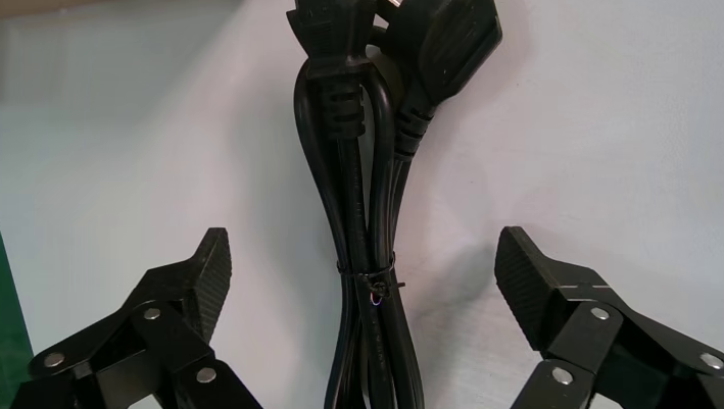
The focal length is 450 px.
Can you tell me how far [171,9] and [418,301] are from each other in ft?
0.56

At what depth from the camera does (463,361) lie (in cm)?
19.2

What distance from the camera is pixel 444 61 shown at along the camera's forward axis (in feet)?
0.44

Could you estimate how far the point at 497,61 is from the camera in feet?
0.51

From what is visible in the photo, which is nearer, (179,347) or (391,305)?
(179,347)

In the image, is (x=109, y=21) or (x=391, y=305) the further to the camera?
(x=109, y=21)

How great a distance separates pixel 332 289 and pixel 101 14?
17.5cm

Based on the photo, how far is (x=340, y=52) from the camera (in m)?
0.13

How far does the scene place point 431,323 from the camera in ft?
0.63

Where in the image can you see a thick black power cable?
[364,200]

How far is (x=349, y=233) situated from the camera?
0.485 feet

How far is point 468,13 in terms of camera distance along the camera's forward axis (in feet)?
0.42

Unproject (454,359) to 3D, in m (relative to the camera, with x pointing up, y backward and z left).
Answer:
(-0.067, -0.193, -0.040)

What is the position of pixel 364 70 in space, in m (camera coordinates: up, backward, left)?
(0.039, -0.131, 0.000)

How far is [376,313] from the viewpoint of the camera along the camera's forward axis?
15.2cm

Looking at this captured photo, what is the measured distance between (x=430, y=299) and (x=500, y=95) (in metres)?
0.09

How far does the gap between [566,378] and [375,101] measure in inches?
3.47

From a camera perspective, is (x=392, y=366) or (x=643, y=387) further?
(x=392, y=366)
